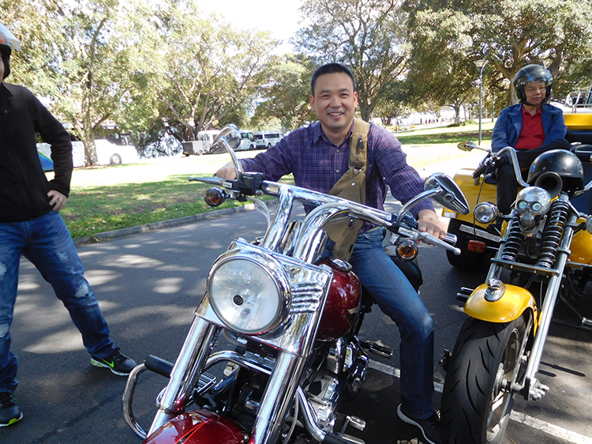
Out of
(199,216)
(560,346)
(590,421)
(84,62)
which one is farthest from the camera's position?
(84,62)

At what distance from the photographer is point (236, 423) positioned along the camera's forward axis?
1.33 meters

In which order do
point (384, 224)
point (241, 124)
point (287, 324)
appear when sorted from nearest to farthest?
point (287, 324) → point (384, 224) → point (241, 124)

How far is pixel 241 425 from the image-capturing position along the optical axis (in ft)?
4.63

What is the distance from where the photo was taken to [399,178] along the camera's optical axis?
213 centimetres

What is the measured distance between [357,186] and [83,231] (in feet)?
18.6

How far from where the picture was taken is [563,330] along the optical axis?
11.1 ft

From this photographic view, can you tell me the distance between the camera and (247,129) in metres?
48.7

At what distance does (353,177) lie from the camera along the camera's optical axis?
214cm

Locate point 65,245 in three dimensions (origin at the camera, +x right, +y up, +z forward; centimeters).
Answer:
(-145, -15, 257)

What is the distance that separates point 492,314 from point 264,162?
57.0 inches

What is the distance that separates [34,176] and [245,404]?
192cm

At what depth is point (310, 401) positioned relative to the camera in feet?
5.96

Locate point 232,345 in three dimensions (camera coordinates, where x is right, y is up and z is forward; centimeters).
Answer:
(-49, -95, 315)

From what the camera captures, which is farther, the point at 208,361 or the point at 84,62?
the point at 84,62

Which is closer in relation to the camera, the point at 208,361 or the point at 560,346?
the point at 208,361

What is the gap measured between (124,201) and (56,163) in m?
6.82

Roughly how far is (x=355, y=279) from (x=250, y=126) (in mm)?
50016

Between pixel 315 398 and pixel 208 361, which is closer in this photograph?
pixel 208 361

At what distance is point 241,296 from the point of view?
1210mm

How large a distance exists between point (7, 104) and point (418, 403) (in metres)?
2.79

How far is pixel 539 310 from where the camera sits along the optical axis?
2.25 m

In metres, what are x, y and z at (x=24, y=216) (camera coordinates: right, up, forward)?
(-1.58, 0.03, 2.39)
